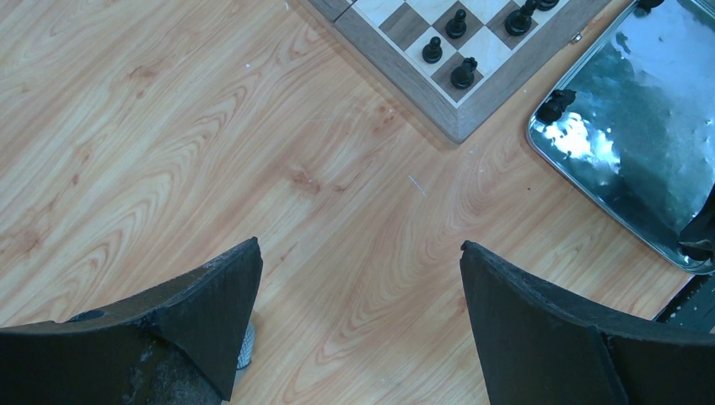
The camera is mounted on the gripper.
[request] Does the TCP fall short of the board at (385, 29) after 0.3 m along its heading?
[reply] No
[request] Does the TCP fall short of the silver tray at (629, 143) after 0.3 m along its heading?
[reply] No
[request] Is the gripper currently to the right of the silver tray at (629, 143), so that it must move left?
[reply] No
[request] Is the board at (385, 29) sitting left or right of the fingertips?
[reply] To bring the tool in line with the board at (385, 29), nudge it right.
